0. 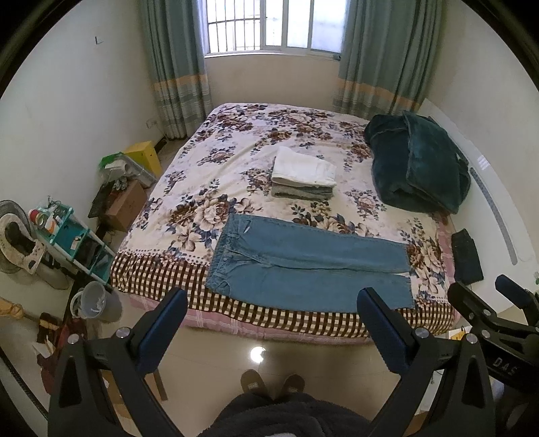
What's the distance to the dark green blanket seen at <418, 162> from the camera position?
~918 mm

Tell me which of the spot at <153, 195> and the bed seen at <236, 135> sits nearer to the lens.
the spot at <153, 195>

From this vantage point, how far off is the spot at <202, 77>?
~1693 mm

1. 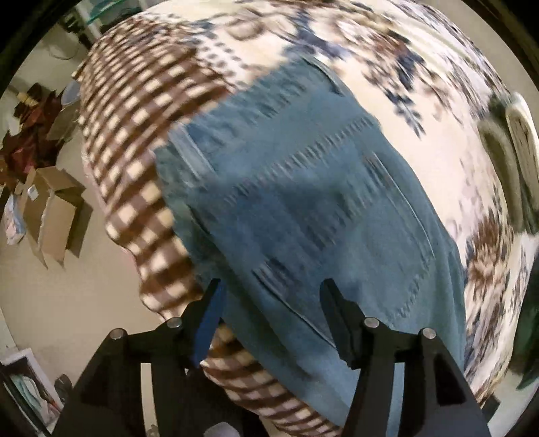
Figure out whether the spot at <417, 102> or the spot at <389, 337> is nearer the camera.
the spot at <389, 337>

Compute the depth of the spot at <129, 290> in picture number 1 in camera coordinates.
~591 mm

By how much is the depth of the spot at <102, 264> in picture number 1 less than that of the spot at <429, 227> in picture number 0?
470 mm

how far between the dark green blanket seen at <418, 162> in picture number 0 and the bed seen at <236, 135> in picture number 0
~1273 mm

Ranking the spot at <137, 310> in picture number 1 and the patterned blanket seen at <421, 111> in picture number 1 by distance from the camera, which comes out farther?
the spot at <137, 310> in picture number 1

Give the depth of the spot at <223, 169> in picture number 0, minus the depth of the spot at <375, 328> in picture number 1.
1138 mm

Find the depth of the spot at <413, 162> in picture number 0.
~934 mm

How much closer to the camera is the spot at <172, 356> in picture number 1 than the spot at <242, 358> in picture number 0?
1003 mm

